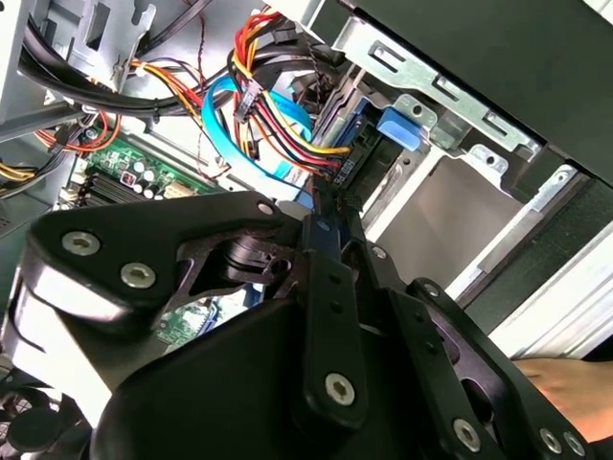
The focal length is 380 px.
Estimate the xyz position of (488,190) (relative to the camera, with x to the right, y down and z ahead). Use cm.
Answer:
(9.9, -2.0, 20.3)

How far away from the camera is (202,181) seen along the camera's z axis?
0.315 m

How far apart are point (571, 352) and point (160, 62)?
47.4 centimetres

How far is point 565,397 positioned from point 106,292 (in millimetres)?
450

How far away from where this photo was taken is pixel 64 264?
6.4cm

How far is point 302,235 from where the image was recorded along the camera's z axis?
0.117 m

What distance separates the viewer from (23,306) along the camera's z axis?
0.070m

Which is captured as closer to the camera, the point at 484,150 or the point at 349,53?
the point at 349,53

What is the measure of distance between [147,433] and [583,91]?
0.152 meters

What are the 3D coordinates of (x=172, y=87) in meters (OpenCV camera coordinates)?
(-0.077, -0.082, 0.219)

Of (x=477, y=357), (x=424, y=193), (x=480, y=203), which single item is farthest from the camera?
(x=424, y=193)

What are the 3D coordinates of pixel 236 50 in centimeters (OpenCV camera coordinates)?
(-2.7, -6.9, 14.6)

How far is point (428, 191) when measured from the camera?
0.936ft

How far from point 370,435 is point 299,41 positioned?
0.683 ft

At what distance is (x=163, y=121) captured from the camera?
0.980 feet

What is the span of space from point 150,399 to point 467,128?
0.458 ft

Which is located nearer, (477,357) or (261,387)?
(261,387)

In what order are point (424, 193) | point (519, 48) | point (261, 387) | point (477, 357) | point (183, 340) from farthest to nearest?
1. point (183, 340)
2. point (424, 193)
3. point (519, 48)
4. point (477, 357)
5. point (261, 387)

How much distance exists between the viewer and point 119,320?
66 millimetres

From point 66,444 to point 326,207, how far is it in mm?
333

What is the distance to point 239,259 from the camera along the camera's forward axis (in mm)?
109

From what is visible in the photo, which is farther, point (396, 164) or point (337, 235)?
point (396, 164)

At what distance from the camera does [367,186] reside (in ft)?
0.523
